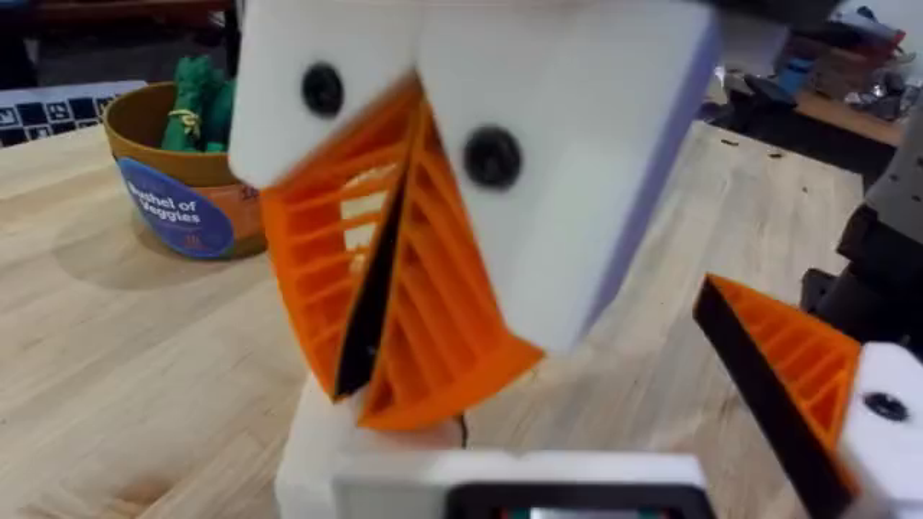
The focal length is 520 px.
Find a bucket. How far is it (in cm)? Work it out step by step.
Position in the image: (196, 206)
Opposite edges: (117, 100), (239, 255)
Apparent size = √((239 - 117)² + (255 - 100)²) = 197 px
Real size ≈ 14.8 cm
Distance = focal length · real size / apparent size = 520 · 14.8 / 197 = 39.1 cm
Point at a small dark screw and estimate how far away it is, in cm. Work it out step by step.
Position in the image: (322, 85)
Opposite edges: (323, 62), (323, 117)
Apparent size = 117 - 62 = 55 px
Real size ≈ 1.2 cm
Distance = focal length · real size / apparent size = 520 · 1.2 / 55 = 11.3 cm
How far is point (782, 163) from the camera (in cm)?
79.6
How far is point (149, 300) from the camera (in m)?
0.372
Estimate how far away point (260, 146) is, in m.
0.130
